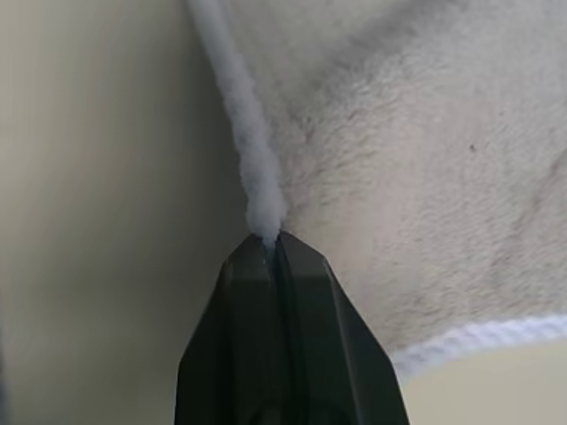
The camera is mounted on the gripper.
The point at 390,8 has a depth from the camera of 214 millimetres.
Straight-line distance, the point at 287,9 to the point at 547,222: 120 millimetres.
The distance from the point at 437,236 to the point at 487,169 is 33 millimetres.
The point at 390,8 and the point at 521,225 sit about 91 millimetres from each other.
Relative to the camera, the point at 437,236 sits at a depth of 207 millimetres.
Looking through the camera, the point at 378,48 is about 207 millimetres away.
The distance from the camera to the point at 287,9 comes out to 206 millimetres.
